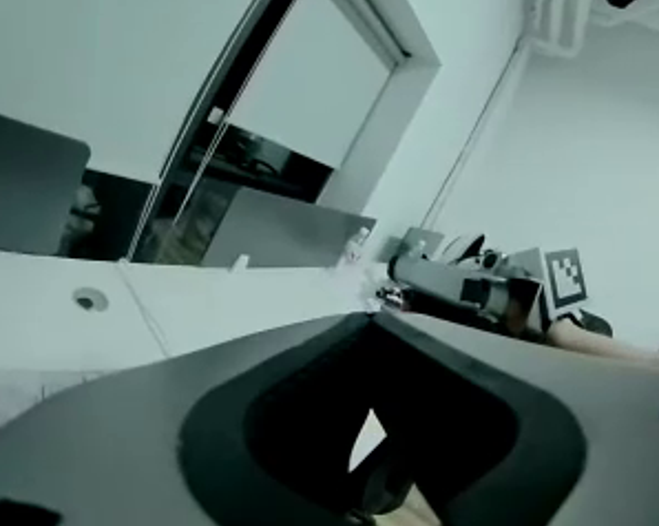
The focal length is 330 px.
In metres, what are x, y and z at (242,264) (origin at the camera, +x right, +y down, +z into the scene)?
(-0.244, 0.008, 0.958)

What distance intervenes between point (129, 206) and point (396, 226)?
138.9 cm

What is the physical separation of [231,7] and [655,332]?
10.144 feet

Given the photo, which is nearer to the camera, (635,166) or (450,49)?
(450,49)

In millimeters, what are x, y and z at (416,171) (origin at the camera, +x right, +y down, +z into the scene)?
(464, -474, 1691)

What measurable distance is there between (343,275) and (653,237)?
89.54 inches

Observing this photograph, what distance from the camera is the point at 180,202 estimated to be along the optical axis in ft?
3.346

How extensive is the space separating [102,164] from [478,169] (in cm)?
242.6

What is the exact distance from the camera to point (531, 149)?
7.086 feet

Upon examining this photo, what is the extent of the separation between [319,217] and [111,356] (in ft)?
2.380

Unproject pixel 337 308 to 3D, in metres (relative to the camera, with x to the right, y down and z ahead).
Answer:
(0.024, 0.144, 1.102)

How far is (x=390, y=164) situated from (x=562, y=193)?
1601mm

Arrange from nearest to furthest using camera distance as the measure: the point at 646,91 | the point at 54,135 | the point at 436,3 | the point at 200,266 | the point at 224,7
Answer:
the point at 54,135, the point at 224,7, the point at 200,266, the point at 436,3, the point at 646,91

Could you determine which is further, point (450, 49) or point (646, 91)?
point (646, 91)

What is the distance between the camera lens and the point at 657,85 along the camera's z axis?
1620mm

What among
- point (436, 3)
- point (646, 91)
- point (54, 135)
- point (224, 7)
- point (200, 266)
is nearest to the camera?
point (54, 135)

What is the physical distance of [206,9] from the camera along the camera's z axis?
61.4cm

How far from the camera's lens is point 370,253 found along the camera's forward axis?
1806 millimetres

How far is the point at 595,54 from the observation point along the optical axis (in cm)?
181.2

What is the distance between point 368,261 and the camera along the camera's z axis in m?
1.697

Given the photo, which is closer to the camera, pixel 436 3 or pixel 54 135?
pixel 54 135

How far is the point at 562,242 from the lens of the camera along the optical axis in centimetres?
213.6

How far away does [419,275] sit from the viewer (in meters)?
0.290
